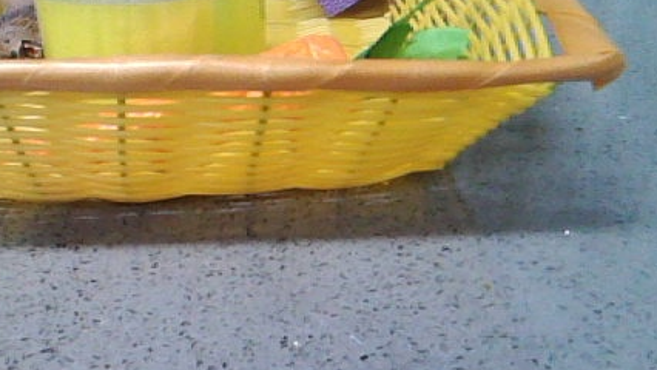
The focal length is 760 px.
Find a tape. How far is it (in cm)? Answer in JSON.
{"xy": [162, 5], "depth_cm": 31.2}
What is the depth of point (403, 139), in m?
0.272
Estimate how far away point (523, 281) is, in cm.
24.5
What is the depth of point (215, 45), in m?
0.327
